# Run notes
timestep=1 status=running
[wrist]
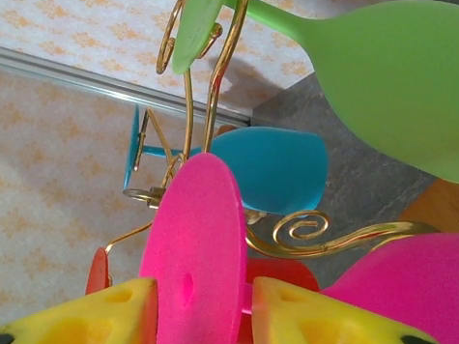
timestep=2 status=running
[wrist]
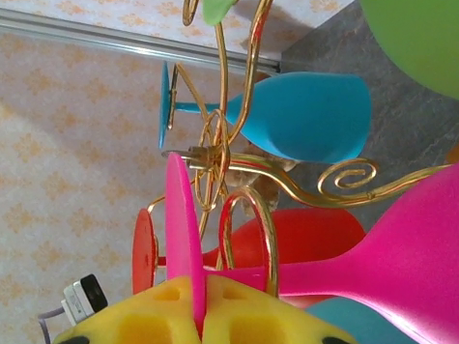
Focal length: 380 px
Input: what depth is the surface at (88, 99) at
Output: 79.7 cm
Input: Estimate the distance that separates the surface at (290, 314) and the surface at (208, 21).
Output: 11.5 cm
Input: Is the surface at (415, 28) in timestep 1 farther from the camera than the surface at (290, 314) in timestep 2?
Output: Yes
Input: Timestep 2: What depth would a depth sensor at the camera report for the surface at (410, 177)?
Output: 26.2 cm
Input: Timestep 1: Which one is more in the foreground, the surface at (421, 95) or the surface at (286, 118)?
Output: The surface at (421, 95)
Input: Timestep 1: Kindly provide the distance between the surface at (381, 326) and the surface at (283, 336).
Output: 1.8 cm
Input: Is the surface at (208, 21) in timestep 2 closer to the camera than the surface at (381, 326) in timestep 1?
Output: No
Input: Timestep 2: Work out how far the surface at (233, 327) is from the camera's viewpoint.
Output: 7.1 cm
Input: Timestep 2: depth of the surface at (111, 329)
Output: 6.6 cm
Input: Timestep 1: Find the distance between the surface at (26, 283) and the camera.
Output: 73.0 cm
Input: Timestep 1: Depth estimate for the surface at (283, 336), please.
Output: 6.6 cm
